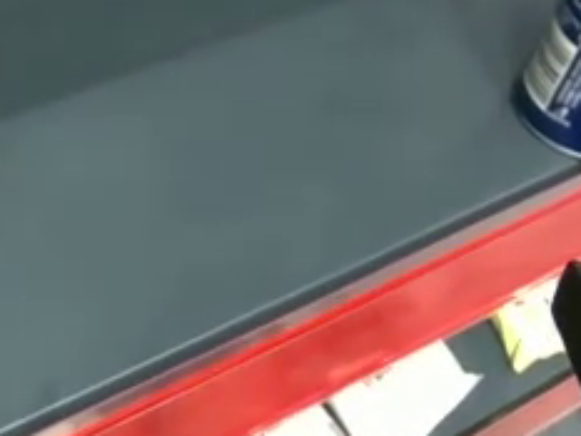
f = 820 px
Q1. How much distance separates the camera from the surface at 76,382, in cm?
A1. Depth: 28.0 cm.

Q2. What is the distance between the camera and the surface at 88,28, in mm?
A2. Around 403 mm.

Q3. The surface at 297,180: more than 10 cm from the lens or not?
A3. yep

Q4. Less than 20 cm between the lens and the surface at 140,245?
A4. nope

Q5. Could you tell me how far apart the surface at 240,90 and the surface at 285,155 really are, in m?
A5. They're about 0.044 m apart.

